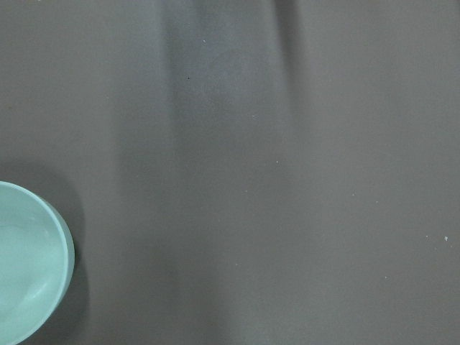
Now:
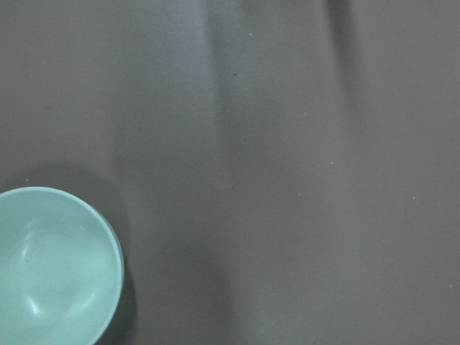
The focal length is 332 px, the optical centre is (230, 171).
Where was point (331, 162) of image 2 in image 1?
[277, 161]
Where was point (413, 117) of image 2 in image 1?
[355, 119]
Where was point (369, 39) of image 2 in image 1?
[315, 46]
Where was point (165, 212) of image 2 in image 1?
[119, 207]
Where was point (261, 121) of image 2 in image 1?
[212, 122]
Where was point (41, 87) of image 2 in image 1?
[5, 88]
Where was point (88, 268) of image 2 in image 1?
[43, 259]
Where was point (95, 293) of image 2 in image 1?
[48, 283]
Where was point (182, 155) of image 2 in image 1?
[136, 153]
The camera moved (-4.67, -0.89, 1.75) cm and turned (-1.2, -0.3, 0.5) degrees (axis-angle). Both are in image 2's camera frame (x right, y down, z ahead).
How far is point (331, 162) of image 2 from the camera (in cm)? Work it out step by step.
Match in image 1: (277, 161)
Lens distortion: small
With the camera's turn undone = (277, 161) rotated by (1.2, 0.3, -0.5) degrees = (279, 154)
Shift in x = 279 - 331 = -52 px
Pixels from centre = 279 - 230 = 49 px
Depth = (focal length · move right - pixels from centre · move ahead) / shift = (332 · (-4.67) - 49 · 1.75) / (-52) = (-1550.44 - 85.75) / (-52) = -1636.19 / (-52) = 31.5 cm
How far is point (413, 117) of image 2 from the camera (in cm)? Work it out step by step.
Match in image 1: (355, 119)
Lens distortion: small
With the camera's turn undone = (355, 119) rotated by (1.2, 0.3, -0.5) degrees = (357, 111)
Shift in x = 357 - 413 = -56 px
Pixels from centre = 357 - 230 = 127 px
Depth = (focal length · move right - pixels from centre · move ahead) / shift = (332 · (-4.67) - 127 · 1.75) / (-56) = (-1550.44 - 222.25) / (-56) = -1772.69 / (-56) = 31.7 cm
